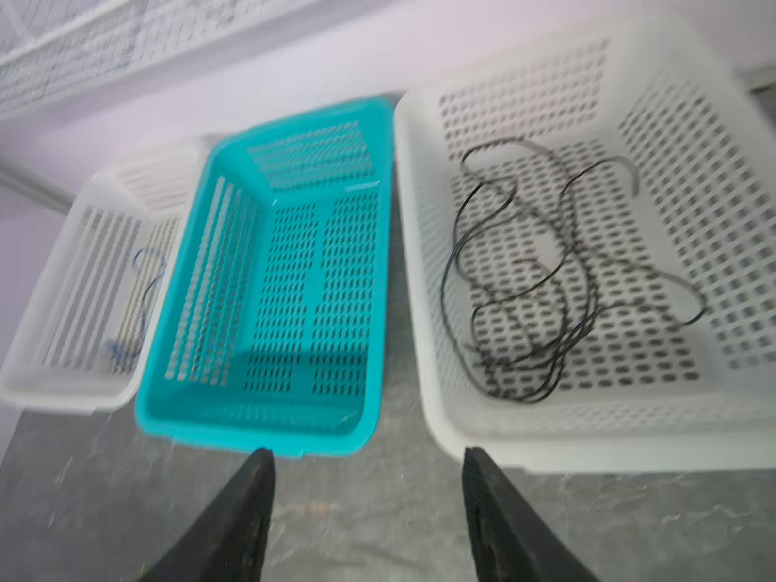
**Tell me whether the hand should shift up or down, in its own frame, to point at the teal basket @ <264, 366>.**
Down.

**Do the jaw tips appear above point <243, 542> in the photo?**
Yes.

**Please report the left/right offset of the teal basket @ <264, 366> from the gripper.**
0.129 m to the left.

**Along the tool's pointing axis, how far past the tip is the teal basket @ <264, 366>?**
Roughly 0.265 m.

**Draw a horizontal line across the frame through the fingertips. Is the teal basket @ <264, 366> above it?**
Yes.

